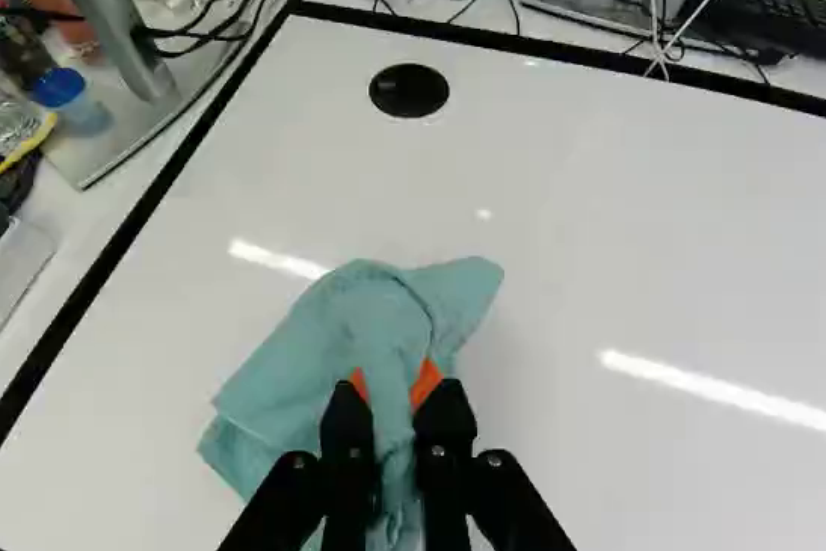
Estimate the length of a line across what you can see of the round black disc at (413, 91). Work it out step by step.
True size: about 8.9 cm
Opposite edges: (369, 91), (449, 91)
Size in the image = 449 - 369 = 80 px
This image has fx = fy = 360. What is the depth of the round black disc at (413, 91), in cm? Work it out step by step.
Depth = focal length * true size / size in the image = 360 * 8.9 / 80 = 40.0 cm
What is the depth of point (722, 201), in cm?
33.5
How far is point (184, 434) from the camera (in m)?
0.259
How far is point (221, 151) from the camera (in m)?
0.368
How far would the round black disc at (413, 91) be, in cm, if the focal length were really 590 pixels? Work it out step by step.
Depth = focal length * true size / size in the image = 590 * 8.9 / 80 = 65.6 cm
